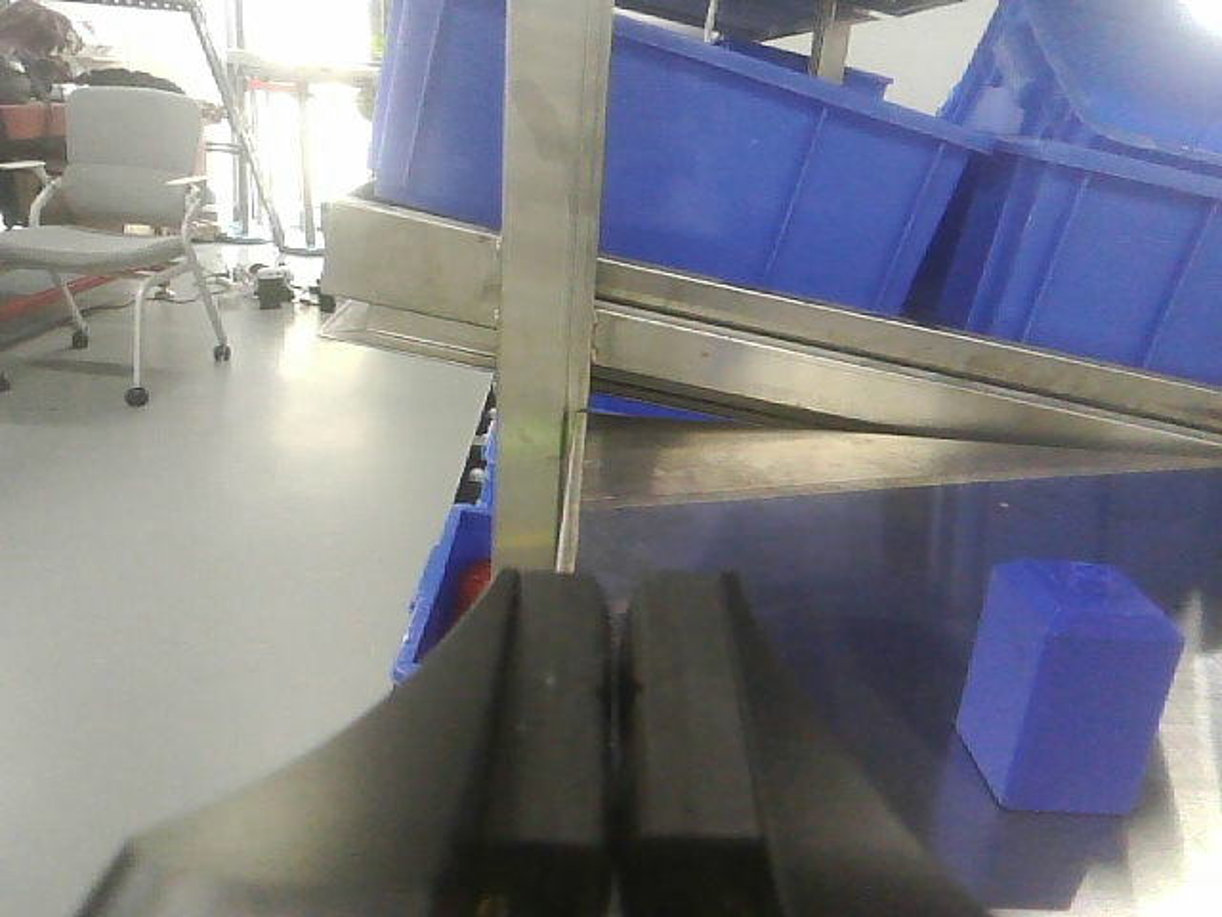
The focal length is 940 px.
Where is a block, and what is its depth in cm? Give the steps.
Pixel: (1068, 684)
Endpoints: (1039, 810), (1096, 565)
Apparent size = √((1096 - 1039)² + (810 - 565)²) = 252 px
Actual size ≈ 8.3 cm
Depth = focal length × actual size / apparent size = 940 × 8.3 / 252 = 31.0 cm
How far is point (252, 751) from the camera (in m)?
1.31
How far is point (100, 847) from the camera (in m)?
1.17
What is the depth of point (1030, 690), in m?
0.31
